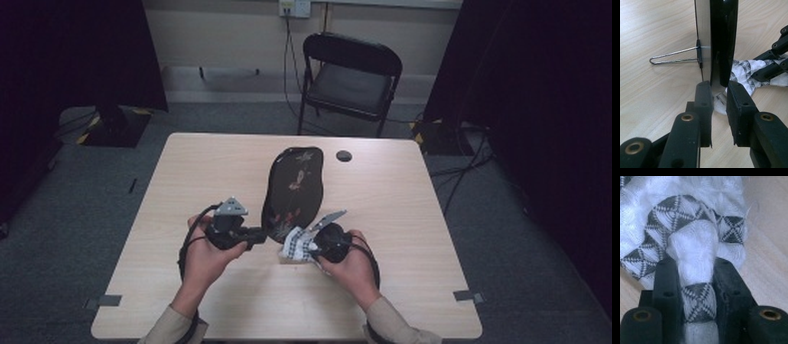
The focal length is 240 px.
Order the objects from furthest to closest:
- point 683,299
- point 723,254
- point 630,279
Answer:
point 630,279, point 723,254, point 683,299

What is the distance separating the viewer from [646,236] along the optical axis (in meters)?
0.088

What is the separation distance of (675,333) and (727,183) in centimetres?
6.2

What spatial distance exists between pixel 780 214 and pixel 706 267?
0.255ft

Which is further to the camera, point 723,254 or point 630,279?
point 630,279

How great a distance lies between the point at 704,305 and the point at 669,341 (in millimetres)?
15

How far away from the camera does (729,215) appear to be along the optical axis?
99 millimetres

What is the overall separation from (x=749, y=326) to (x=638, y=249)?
47mm

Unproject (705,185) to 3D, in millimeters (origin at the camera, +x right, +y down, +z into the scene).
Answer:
(0, -29, 98)

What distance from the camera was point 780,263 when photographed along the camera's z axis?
5.21 inches

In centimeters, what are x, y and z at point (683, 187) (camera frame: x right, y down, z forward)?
(-0.8, -2.6, 8.9)

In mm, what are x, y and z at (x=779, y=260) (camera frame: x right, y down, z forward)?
(39, 0, 133)

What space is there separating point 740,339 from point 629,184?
0.066 m

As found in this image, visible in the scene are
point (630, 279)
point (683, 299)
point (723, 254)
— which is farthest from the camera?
point (630, 279)

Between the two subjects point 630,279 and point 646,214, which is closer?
point 646,214

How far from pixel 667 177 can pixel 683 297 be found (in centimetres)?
4.3

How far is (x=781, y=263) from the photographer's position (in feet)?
0.434

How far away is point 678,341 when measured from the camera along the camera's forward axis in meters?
0.074

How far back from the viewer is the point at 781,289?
0.423 ft

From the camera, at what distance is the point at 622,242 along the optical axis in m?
0.089

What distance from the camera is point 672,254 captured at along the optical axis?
0.084 metres

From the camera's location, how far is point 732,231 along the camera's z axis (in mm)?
99

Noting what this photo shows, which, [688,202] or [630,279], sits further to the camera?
[630,279]
